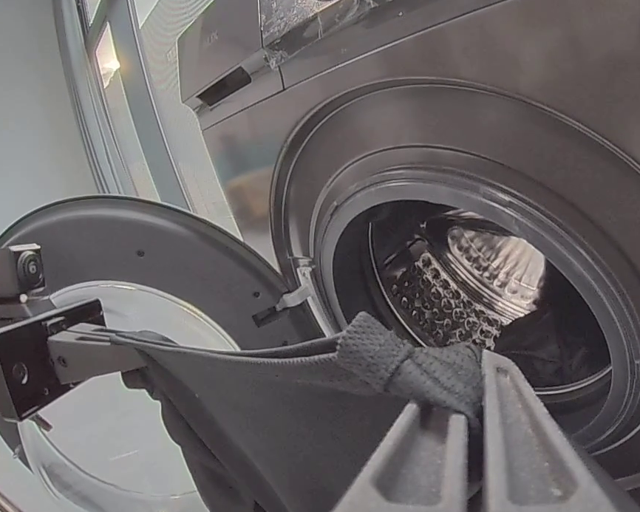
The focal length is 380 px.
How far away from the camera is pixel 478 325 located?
1.937ft

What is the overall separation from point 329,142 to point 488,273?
17.11 inches

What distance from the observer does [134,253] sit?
1.371 feet

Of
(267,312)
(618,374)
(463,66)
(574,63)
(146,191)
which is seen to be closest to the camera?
(574,63)

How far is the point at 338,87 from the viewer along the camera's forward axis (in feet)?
0.892

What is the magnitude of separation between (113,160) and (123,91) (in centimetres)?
76.6

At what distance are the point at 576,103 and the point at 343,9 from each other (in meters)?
0.166

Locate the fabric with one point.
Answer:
[285, 431]

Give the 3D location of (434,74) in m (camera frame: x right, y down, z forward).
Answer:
(0.064, -0.109, 0.207)

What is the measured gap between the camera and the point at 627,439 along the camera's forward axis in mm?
252

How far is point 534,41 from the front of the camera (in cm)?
15.2

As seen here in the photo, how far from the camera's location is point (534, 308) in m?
0.581

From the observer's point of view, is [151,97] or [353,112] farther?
[151,97]

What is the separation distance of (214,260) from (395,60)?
292 mm

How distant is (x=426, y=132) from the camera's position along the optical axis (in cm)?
24.5

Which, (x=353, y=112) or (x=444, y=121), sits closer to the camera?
(x=444, y=121)

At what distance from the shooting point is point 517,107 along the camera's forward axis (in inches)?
7.18

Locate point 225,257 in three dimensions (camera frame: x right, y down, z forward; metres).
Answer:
(-0.101, 0.003, 0.433)
